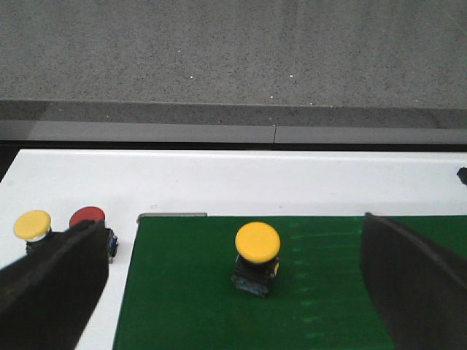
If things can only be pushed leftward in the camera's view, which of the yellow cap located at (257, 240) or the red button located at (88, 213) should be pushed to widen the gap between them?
the red button
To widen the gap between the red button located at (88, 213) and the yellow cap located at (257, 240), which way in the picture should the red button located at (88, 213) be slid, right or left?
left
